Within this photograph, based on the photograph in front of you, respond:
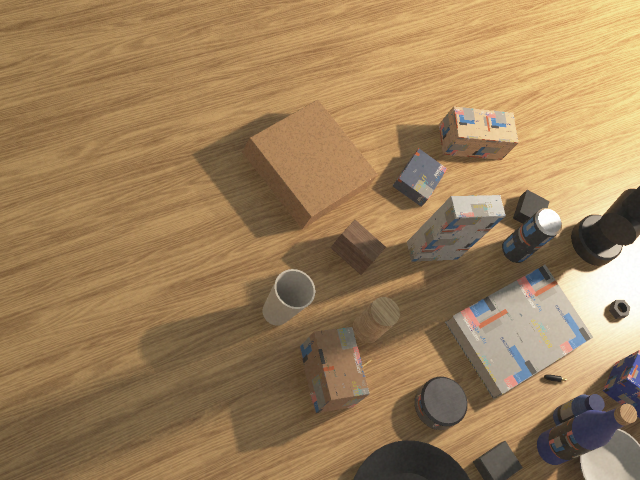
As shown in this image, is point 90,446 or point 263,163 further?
point 263,163

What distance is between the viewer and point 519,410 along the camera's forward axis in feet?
5.882

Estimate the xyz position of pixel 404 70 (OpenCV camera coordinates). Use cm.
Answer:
(16.5, -33.2, 202.0)

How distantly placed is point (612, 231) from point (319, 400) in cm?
64.2

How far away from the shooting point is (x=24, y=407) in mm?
1529

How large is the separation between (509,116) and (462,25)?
26.4 centimetres

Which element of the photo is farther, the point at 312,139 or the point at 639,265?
the point at 639,265

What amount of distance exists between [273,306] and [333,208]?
261mm

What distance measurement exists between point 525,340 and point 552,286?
129 mm

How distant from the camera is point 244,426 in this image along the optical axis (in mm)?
1624

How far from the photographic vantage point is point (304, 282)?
1.658 meters

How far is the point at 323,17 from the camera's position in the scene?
2.010 meters

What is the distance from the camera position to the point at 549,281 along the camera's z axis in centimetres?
188.4

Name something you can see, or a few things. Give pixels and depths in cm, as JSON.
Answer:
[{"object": "cup", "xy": [291, 293], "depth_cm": 169.9}, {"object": "box", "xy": [334, 369], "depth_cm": 162.5}]

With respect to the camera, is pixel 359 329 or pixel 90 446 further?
pixel 359 329

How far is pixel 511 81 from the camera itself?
2097 millimetres

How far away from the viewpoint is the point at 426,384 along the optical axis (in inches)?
67.67

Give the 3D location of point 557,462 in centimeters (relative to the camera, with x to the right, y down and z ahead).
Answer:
(40.3, 37.8, 175.4)
